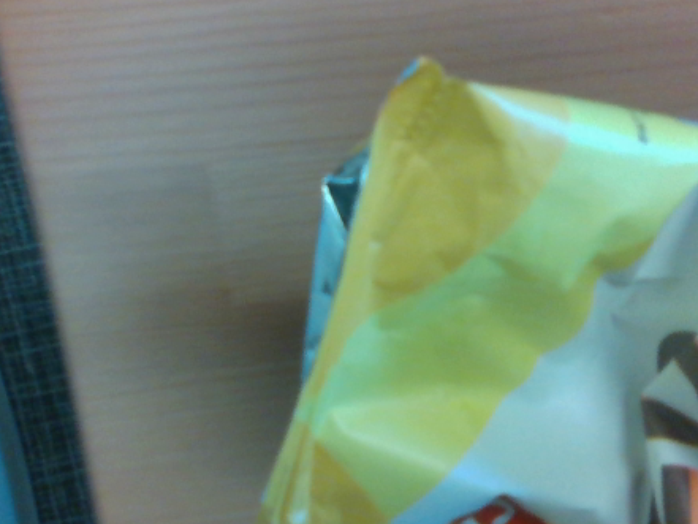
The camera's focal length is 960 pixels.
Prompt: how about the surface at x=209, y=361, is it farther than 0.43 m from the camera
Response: no

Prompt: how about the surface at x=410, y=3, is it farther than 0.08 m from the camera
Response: yes

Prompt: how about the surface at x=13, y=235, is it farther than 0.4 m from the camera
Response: yes

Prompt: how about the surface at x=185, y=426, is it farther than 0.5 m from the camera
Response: no

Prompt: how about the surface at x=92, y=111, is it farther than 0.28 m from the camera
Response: no

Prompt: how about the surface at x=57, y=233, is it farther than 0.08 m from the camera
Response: yes

